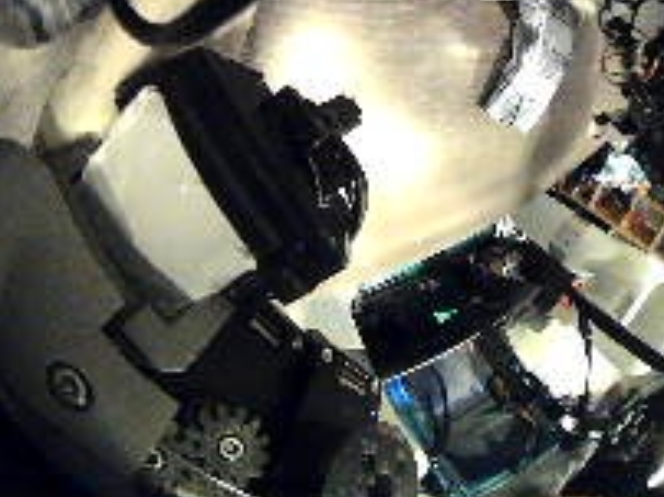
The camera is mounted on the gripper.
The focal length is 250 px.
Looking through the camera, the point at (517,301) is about 43.6 centimetres away.
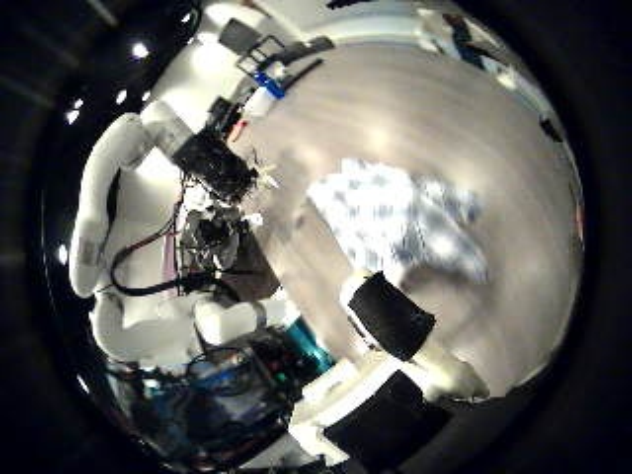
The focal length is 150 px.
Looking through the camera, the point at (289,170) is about 51.9 centimetres away.
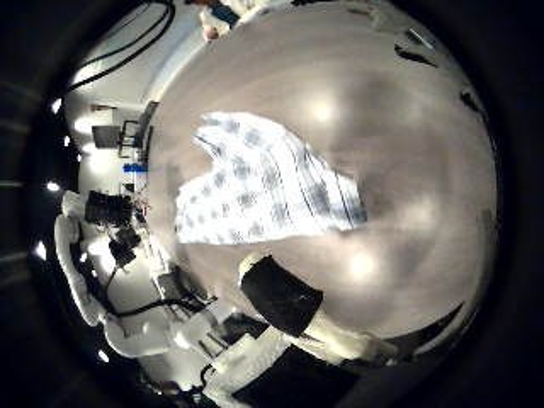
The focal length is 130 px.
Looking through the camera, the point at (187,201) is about 36.1 centimetres away.
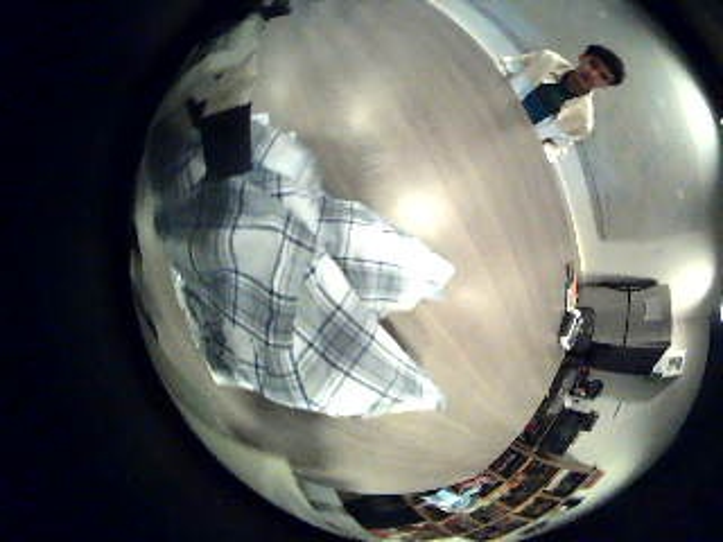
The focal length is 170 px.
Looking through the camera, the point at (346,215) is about 13.5 centimetres away.
